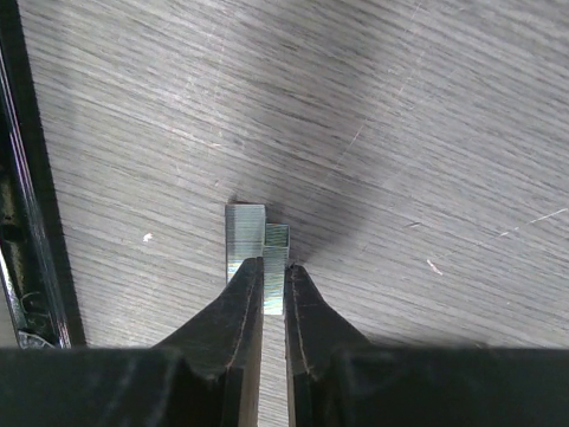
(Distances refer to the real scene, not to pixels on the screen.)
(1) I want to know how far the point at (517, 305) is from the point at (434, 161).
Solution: 7 centimetres.
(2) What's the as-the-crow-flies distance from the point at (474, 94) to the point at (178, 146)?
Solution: 8 centimetres.
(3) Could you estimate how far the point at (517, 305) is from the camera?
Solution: 16 centimetres.
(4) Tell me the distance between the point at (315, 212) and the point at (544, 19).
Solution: 8 centimetres.
